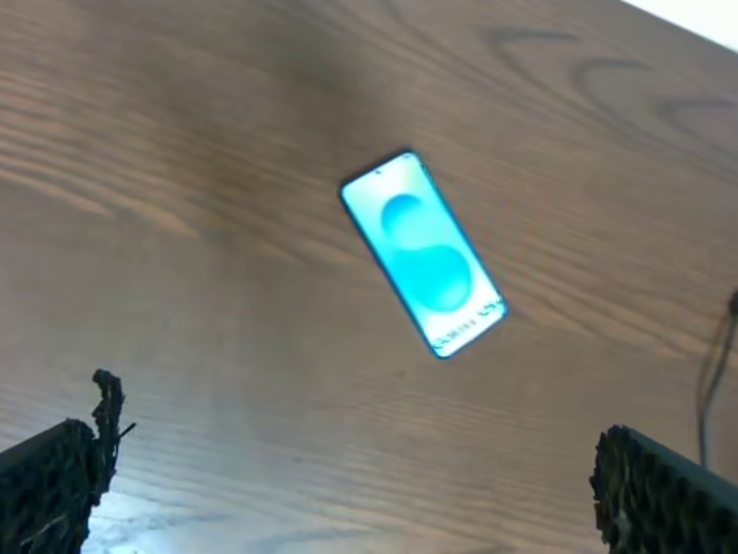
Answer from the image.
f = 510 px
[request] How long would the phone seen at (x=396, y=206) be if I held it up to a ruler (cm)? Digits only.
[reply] 15.7
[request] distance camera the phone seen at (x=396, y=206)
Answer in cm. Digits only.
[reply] 40.4
